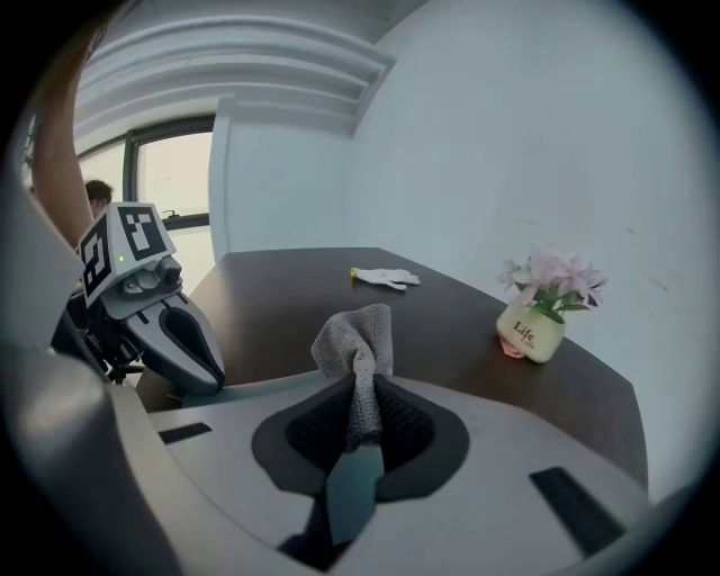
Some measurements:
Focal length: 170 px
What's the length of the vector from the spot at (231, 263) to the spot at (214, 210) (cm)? approximately 89.5 cm
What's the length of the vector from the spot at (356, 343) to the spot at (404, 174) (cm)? approximately 92.1 cm
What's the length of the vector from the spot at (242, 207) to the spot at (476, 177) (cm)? approximately 142.2 cm
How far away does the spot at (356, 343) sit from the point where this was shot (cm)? approximately 12.3 cm
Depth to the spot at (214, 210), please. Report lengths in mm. approximately 957 mm
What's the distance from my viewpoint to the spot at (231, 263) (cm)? approximately 52.2 cm
